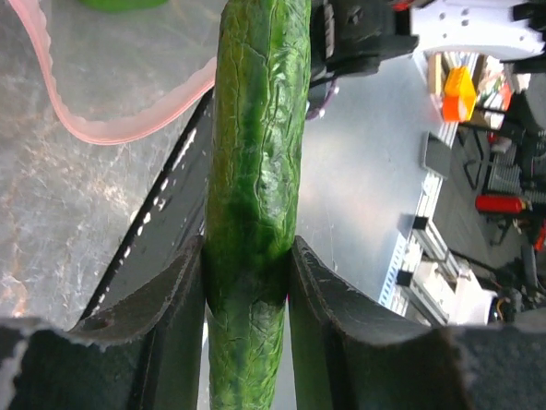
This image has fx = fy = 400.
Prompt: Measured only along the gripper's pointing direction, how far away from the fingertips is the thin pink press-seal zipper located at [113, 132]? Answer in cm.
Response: About 15.7 cm

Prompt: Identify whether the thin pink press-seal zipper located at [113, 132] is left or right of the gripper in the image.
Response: Left

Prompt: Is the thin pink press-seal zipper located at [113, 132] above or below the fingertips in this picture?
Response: Above

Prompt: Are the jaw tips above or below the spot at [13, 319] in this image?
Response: Above

